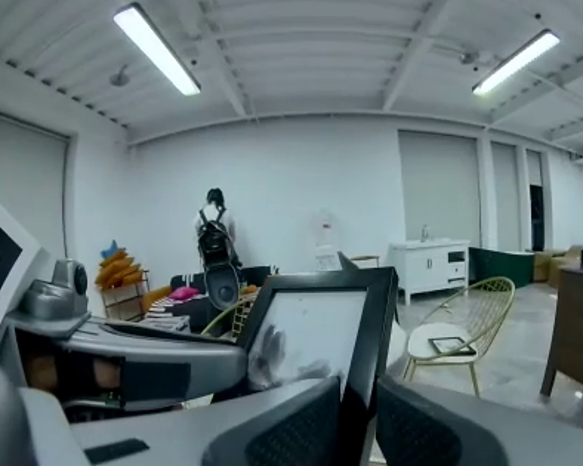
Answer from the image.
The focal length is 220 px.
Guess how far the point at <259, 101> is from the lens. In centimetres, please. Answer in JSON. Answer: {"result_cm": 293.6}
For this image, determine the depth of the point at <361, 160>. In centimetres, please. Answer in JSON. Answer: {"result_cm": 297.5}
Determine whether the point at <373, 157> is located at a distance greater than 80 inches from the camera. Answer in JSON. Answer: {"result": true}
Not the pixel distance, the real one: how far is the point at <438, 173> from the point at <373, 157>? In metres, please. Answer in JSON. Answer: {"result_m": 1.122}
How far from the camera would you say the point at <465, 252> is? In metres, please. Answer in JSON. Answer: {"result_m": 2.336}
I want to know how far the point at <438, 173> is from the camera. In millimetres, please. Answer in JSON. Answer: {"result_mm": 2967}
